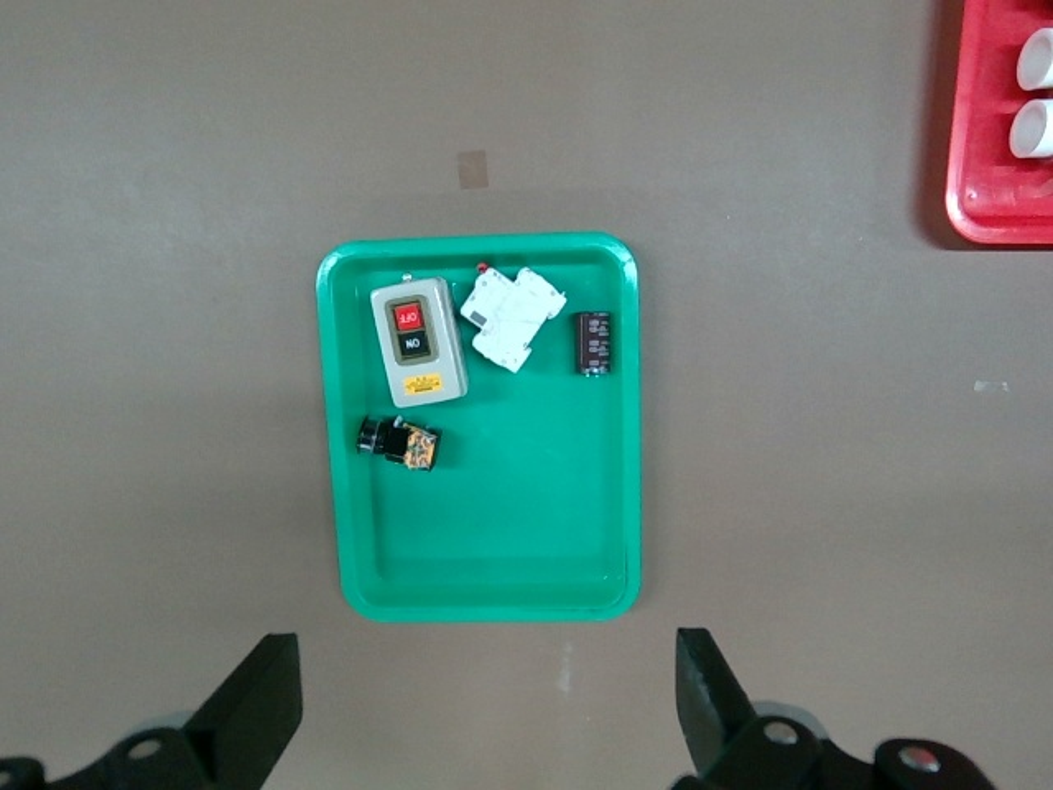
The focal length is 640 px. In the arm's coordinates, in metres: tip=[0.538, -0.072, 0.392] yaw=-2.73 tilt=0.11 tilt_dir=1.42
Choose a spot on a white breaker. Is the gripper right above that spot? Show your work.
White breaker: at (510, 311)
Going straight down, the gripper lands at: (545, 393)
Gap right in the image ≈ -0.026 m
Gap up in the image ≈ 0.071 m
Image right, in the arm's axes = (cos(yaw), sin(yaw)) = (cos(-2.73), sin(-2.73)) = (-0.916, -0.400)
Image up, in the arm's axes = (-sin(yaw), cos(yaw)) = (0.400, -0.916)
Move = gap right · image right + gap up · image up = -0.026 · (-0.916, -0.400) + 0.071 · (0.400, -0.916) = (0.052, -0.055) m
Goal = tip + move = (0.538, -0.072) + (0.052, -0.055) = (0.590, -0.127) m
Length of the move = √(0.052² + (-0.055)²) = 0.076 m
Lined up (within 0.02 m)? 0.076 ≥ 0.02, so no
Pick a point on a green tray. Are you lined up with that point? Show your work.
Green tray: at (520, 525)
Going straight down, the gripper lands at: (545, 393)
Gap right in the image ≈ -0.024 m
Gap up in the image ≈ -0.119 m
Image right, in the arm's axes = (cos(yaw), sin(yaw)) = (cos(-2.73), sin(-2.73)) = (-0.916, -0.400)
Image up, in the arm's axes = (-sin(yaw), cos(yaw)) = (0.400, -0.916)
Move = gap right · image right + gap up · image up = -0.024 · (-0.916, -0.400) + (-0.119) · (0.400, -0.916) = (-0.026, 0.119) m
Goal = tip + move = (0.538, -0.072) + (-0.026, 0.119) = (0.512, 0.047) m
Length of the move = √((-0.026)² + 0.119²) = 0.122 m
Lined up (within 0.02 m)? 0.122 ≥ 0.02, so no
